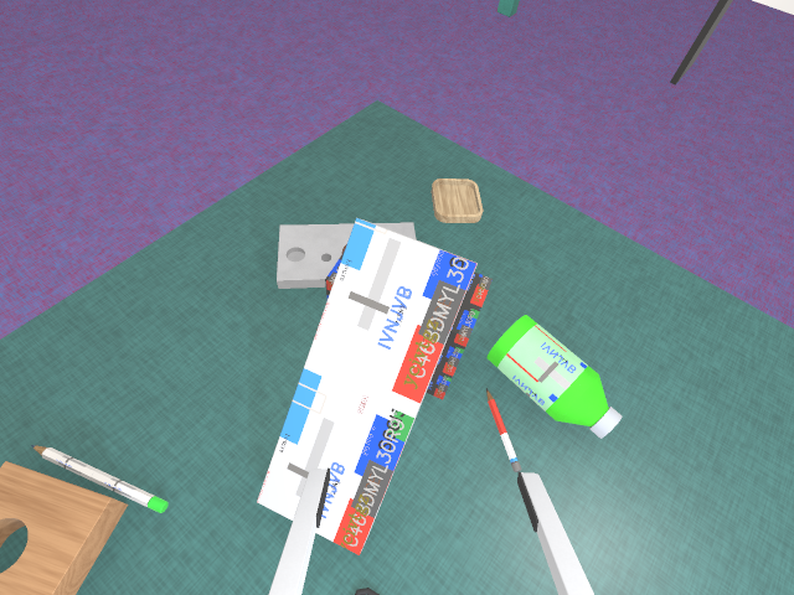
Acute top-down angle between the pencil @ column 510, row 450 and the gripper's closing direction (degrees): 75
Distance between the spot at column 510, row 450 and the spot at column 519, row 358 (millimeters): 89
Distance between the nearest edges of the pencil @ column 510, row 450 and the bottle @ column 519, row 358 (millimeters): 23
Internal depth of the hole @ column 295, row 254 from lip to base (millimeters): 8
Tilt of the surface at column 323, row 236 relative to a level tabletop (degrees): 0
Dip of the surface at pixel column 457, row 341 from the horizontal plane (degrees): 89
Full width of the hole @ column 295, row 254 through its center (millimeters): 23
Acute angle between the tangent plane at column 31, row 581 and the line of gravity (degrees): 90
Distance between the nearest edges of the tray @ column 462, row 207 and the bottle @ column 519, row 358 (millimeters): 177
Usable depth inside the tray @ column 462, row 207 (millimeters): 8
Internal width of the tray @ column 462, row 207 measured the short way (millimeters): 57
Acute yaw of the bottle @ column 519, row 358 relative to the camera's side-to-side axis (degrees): 47
